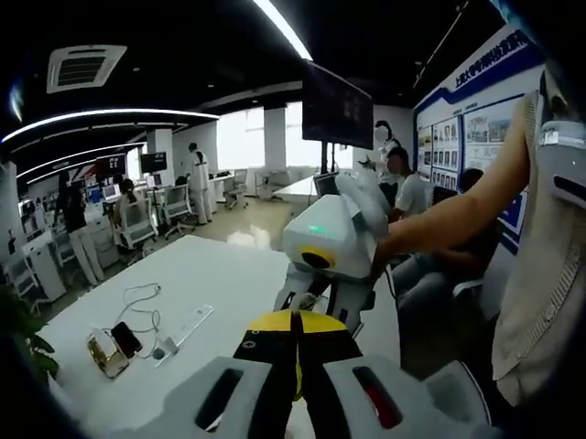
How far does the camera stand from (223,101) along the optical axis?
13.371 ft

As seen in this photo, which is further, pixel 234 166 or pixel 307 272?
pixel 234 166

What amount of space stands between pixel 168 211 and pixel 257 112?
3711 mm

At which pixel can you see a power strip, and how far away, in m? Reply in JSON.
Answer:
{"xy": [189, 325], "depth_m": 0.466}

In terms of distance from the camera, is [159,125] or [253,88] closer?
[253,88]

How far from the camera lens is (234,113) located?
495.1 cm

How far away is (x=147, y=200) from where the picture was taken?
198.8 cm

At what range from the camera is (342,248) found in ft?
0.428

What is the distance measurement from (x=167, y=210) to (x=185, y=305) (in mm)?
2755

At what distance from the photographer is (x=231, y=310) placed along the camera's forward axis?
21.83 inches

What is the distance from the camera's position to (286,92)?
12.842ft

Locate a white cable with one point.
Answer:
[141,299]

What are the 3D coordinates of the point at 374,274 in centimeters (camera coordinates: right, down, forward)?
(7.6, 5.4, 17.5)

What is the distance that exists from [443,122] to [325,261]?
131.85 inches

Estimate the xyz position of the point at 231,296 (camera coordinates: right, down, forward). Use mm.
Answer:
(-232, 272, 618)

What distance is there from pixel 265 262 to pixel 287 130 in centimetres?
459.0

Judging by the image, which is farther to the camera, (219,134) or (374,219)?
(219,134)

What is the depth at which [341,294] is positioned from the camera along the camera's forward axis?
0.164m

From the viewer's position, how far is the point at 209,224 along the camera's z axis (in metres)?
3.563
